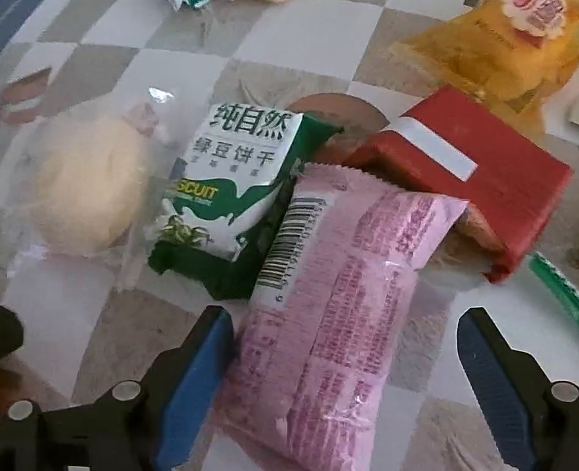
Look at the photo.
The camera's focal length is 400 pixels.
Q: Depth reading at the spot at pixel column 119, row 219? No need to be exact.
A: 13 cm
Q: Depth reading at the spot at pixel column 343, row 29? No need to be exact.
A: 19 cm
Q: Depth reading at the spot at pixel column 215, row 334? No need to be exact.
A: 10 cm
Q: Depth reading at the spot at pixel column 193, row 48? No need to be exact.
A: 20 cm
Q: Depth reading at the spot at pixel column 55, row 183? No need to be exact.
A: 13 cm
